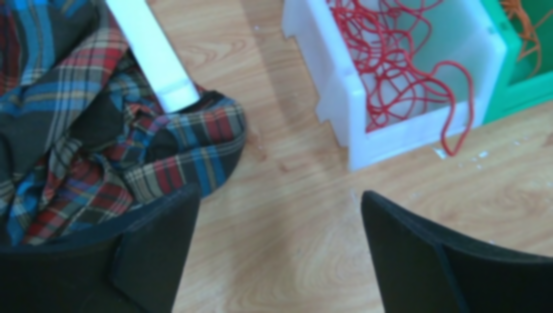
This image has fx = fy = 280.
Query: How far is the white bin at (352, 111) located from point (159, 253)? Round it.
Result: 14 centimeters
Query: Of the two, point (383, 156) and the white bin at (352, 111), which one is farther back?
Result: point (383, 156)
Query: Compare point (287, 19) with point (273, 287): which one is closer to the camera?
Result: point (273, 287)
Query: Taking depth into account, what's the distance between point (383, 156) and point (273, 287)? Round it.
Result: 13 centimeters
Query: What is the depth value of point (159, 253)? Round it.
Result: 10 centimeters
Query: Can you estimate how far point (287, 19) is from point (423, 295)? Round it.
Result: 24 centimeters
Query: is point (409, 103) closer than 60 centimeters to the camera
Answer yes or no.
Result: yes
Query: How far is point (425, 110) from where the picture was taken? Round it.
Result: 26 centimeters
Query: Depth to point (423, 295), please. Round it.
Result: 8 centimeters
